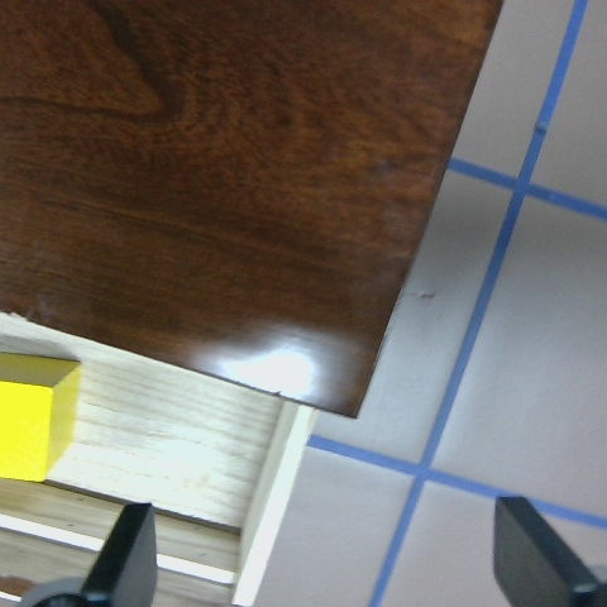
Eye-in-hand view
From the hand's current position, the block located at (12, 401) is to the left.
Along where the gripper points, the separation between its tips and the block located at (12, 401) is 125 millimetres.
